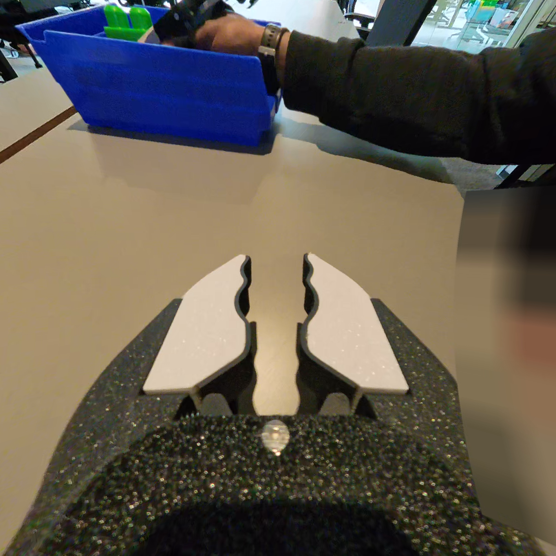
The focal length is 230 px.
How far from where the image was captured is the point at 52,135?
1.079 feet

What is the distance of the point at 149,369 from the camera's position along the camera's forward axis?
0.220 ft

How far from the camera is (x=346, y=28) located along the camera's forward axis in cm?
107.5

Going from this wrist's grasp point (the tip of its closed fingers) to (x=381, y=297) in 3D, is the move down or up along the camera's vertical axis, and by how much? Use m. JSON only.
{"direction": "down", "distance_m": 0.028}

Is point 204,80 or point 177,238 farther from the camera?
point 204,80

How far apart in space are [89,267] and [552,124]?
497 mm

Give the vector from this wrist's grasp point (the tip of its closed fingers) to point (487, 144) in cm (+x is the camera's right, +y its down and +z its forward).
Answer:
(26.1, -15.6, 14.6)

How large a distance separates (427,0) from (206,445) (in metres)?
0.982

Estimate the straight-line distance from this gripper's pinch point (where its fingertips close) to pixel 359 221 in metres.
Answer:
0.165

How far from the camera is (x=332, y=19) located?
1213mm

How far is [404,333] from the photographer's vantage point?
8.1 cm

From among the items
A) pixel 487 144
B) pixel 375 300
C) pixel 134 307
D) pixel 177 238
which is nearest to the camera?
pixel 375 300

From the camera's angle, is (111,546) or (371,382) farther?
(371,382)

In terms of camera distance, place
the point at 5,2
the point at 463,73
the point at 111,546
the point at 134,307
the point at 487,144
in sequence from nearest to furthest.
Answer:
the point at 111,546 → the point at 134,307 → the point at 463,73 → the point at 487,144 → the point at 5,2

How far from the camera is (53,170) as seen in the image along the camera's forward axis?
11.18 inches

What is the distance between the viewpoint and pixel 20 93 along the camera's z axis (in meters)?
0.398

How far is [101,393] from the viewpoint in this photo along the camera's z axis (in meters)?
0.061

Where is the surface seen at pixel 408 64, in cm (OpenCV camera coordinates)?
(15.1, -24.7, 26.9)

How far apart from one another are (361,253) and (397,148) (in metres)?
0.194

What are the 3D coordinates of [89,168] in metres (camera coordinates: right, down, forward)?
(-0.235, -0.137, 0.291)

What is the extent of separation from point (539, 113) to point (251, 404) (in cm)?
41.5

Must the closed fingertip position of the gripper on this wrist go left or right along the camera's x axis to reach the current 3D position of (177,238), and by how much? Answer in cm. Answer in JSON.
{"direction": "left", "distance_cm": 10.1}

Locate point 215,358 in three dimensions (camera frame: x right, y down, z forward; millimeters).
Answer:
(-19, 24, 71)

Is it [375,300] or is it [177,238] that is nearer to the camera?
[375,300]

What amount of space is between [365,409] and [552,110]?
0.391 m

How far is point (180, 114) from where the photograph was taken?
32.3 centimetres
